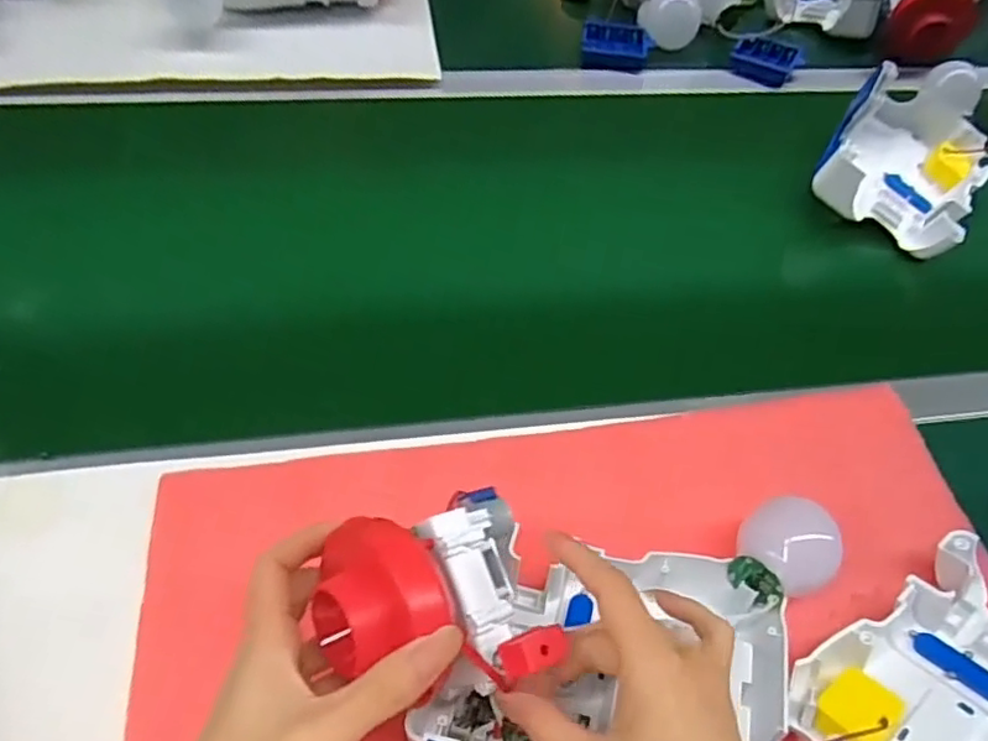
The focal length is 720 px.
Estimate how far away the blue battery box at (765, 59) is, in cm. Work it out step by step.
Edges: (733, 47), (799, 65)
Real size ≈ 7.6 cm
Apparent size = √((799 − 733)² + (65 − 47)²) = 68 px
Depth = focal length × real size ÷ apparent size = 720 × 7.6 ÷ 68 = 80.5 cm
